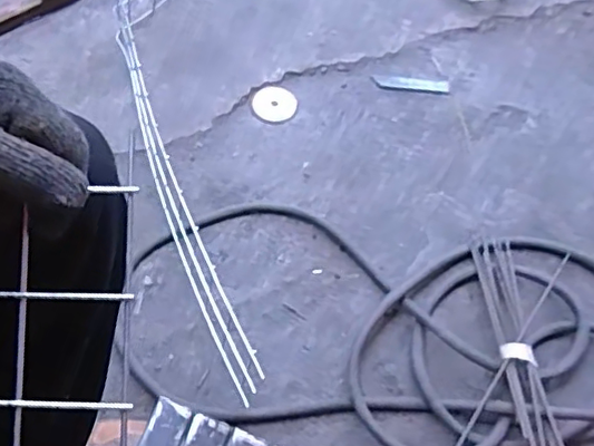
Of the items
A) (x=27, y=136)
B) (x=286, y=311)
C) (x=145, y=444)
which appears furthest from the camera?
(x=286, y=311)

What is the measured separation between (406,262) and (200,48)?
476mm

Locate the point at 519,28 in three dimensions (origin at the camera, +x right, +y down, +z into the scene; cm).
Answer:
(37.6, -33.8, 124.7)

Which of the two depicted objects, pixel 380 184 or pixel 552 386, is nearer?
pixel 552 386

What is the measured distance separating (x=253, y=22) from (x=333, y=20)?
142 mm

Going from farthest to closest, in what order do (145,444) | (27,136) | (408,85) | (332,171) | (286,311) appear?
(408,85), (332,171), (286,311), (145,444), (27,136)

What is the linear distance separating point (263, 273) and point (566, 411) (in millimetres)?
390

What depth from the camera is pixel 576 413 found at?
816mm

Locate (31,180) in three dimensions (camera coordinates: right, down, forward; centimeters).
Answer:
(-12.7, -2.1, 29.7)

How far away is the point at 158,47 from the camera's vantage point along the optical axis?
3.518ft

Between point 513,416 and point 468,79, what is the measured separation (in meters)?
0.576

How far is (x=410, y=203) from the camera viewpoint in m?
1.001

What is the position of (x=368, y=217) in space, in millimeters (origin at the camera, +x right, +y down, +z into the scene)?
(96, -7, 977)

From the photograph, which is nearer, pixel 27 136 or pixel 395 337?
pixel 27 136

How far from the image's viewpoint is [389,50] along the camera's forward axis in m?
1.166

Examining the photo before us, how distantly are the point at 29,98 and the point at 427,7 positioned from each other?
1.034 meters

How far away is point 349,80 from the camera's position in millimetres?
1118

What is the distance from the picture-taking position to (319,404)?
2.699ft

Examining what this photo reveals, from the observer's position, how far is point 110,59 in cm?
106.0

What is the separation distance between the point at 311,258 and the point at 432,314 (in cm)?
17.3

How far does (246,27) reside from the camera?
1128 millimetres

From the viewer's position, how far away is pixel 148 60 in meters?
1.069

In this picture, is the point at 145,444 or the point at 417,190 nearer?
the point at 145,444
